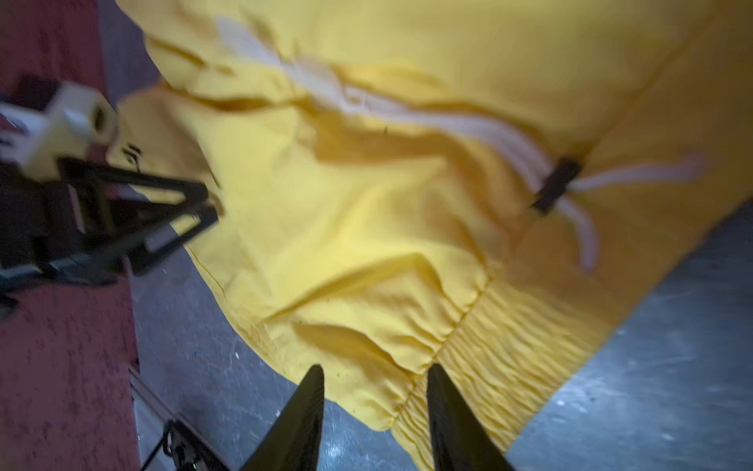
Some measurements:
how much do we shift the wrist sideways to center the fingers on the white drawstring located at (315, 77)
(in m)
left 0.034 m

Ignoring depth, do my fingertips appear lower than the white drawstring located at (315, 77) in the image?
yes

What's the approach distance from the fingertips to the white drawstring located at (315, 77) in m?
0.126 m

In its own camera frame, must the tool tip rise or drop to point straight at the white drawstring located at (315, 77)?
up

